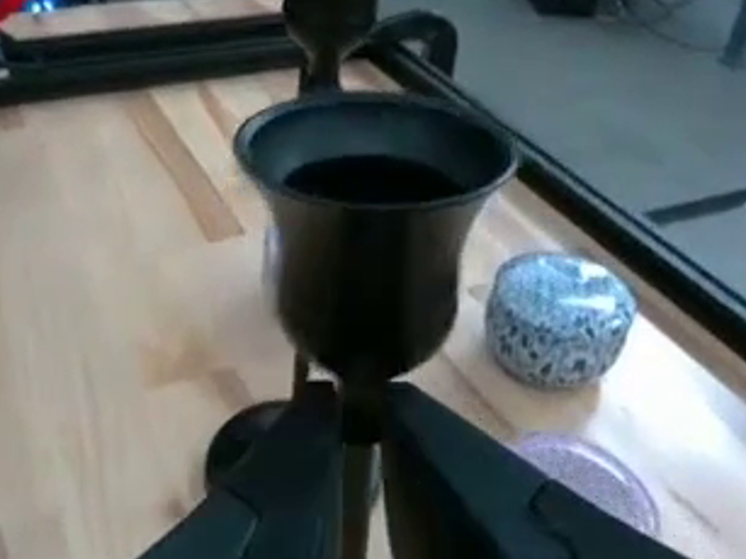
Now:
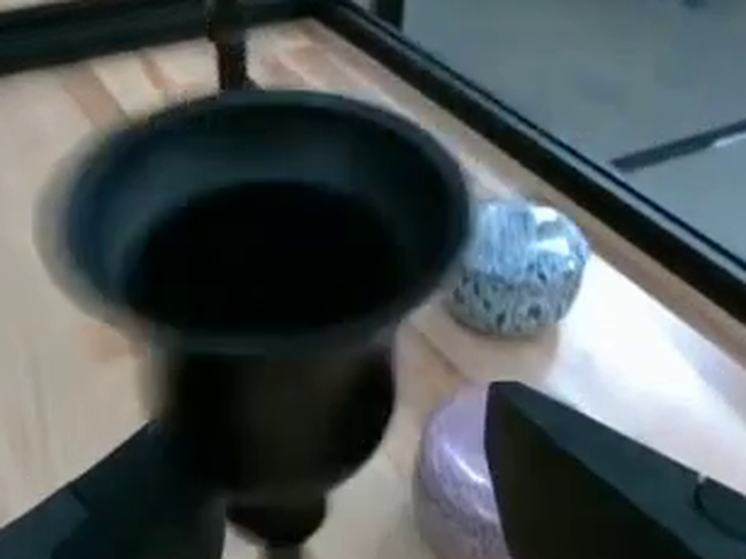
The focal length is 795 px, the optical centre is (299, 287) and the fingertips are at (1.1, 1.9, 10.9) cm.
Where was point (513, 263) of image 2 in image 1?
[562, 317]
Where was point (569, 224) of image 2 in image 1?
[616, 282]
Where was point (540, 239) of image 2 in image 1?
[588, 295]
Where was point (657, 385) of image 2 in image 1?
[694, 444]
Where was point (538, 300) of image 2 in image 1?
[583, 353]
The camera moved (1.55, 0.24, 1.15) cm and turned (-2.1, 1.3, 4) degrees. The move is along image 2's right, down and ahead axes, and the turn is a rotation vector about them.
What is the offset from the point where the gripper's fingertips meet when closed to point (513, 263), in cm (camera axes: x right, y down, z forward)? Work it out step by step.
In image 1: (562, 317)
Lens distortion: small
Corrected for the turn = (562, 317) rotated by (2.1, -1.3, -4) degrees = (542, 270)
Parallax in x = 542 - 513 = 29 px
Pixels from centre = 542 - 299 = 243 px
Depth = (focal length * move right - pixels from centre * move ahead) / parallax = (795 * 1.55 - 243 * 1.15) / 29 = (1232.25 - 279.45) / 29 = 952.8 / 29 = 32.9 cm
Right of the camera = (x - centre x) * depth / focal length = (513 - 299) * 32.9 / 795 = 8.9 cm
Down from the camera = (y - centre y) * depth / focal length = (263 - 287) * 32.9 / 795 = -1.0 cm
From the fingertips = (right, down, depth) - fingertips = (8.9, -1.0, 32.9) - (1.1, 1.9, 10.9) = (7.8, -2.9, 22.0) cm
Between the fingers? no
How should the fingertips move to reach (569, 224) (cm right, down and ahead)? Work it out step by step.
In image 1: (616, 282)
Lens distortion: small
Corrected for the turn = (616, 282) rotated by (2.1, -1.3, -4) degrees = (594, 232)
Parallax in x = 594 - 569 = 25 px
Pixels from centre = 594 - 299 = 295 px
Depth = (focal length * move right - pixels from centre * move ahead) / parallax = (795 * 1.55 - 295 * 1.15) / 25 = (1232.25 - 339.25) / 25 = 893 / 25 = 35.7 cm
Right of the camera = (x - centre x) * depth / focal length = (569 - 299) * 35.7 / 795 = 12.1 cm
Down from the camera = (y - centre y) * depth / focal length = (224 - 287) * 35.7 / 795 = -2.8 cm
From the fingertips = (right, down, depth) - fingertips = (12.1, -2.8, 35.7) - (1.1, 1.9, 10.9) = (11.0, -4.7, 24.8) cm
Between the fingers? no
